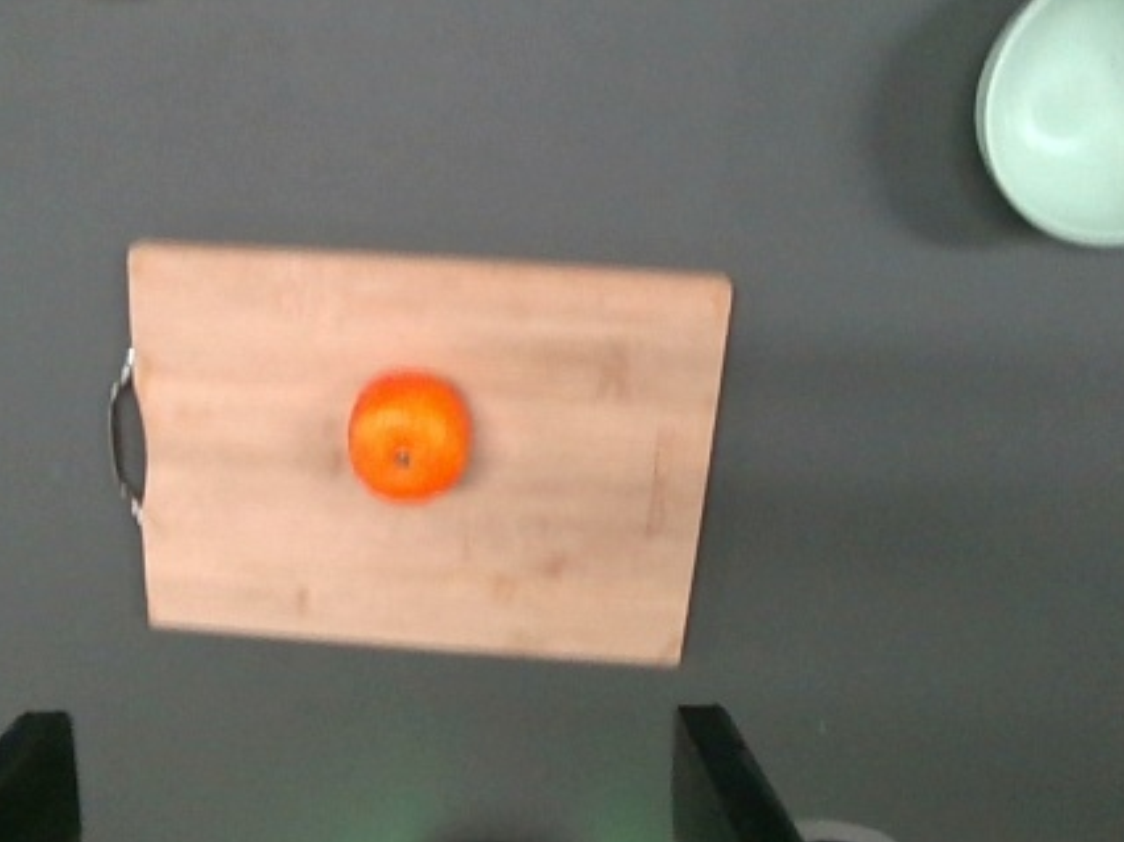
Question: width of the wooden cutting board? Give it in inches. Roughly is fine. Just the number.
Answer: 13

Question: teleop here, will the orange fit between the pads at 2 in open?
Answer: No.

Question: Need depth of the orange from the camera. Give it in inches. Roughly is fine. Just the number.
Answer: 21

